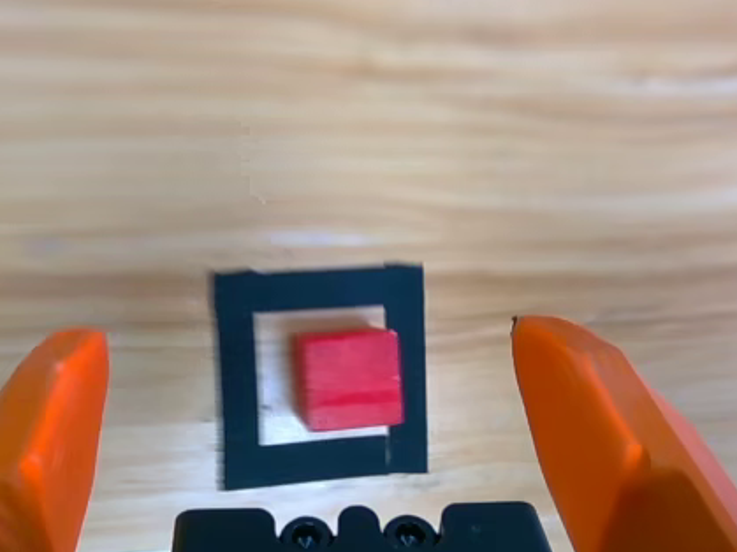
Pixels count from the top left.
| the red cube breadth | 4.5 cm |
